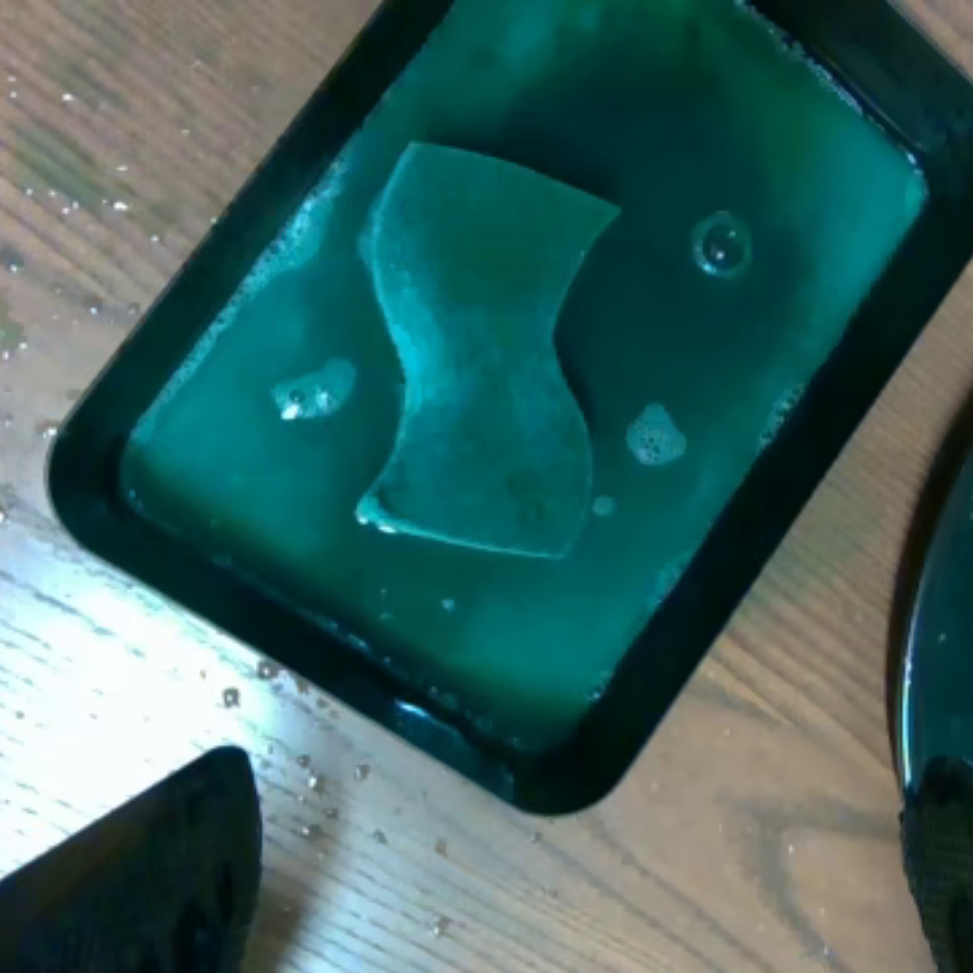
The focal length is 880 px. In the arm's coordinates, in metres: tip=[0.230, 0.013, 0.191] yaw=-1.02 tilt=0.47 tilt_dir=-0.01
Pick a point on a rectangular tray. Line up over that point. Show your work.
Rectangular tray: pixel (863, 41)
Spot straight below the gripper: (422, 551)
Gap right in the image ≈ 0.143 m
Gap up in the image ≈ 0.172 m
Image right, in the arm's axes = (cos(yaw), sin(yaw)) = (cos(-1.02), sin(-1.02)) = (0.523, -0.852)
Image up, in the arm's axes = (-sin(yaw), cos(yaw)) = (0.852, 0.523)
Move = gap right × image right + gap up × image up = 0.143 × (0.523, -0.852) + 0.172 × (0.852, 0.523) = (0.221, -0.032) m
Target = tip + move = (0.230, 0.013) + (0.221, -0.032) = (0.451, -0.019) m
Length of the move = √(0.221² + (-0.032)²) = 0.223 m
Lined up to begin with (within 0.02 m)? 0.223 ≥ 0.02, so no
